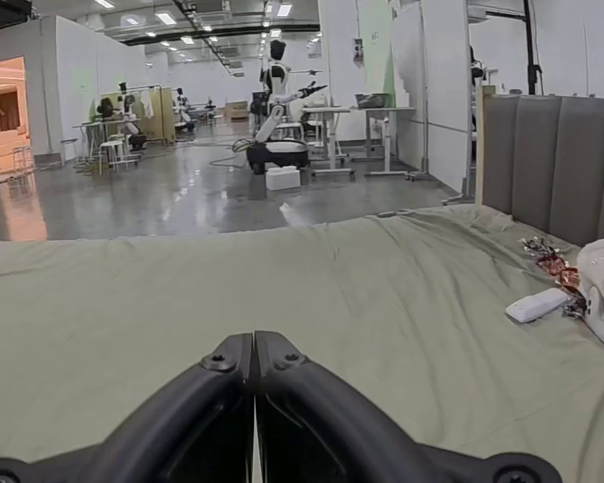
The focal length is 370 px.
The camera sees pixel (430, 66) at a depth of 2.93 metres.
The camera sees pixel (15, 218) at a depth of 2.90 metres.
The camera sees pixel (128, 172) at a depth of 4.66 metres.
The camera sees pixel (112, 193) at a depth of 3.70 metres.
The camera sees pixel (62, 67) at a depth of 5.17 metres.
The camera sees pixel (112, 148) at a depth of 4.92 metres.
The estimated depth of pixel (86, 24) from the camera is 5.72 metres.
